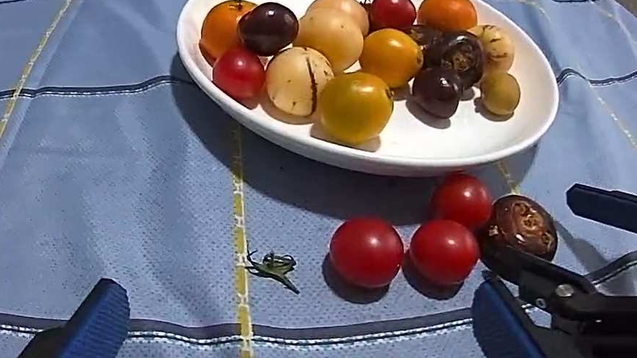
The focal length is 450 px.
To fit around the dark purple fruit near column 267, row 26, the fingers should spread 0.03 m.
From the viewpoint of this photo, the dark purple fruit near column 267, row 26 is 0.24 m away.
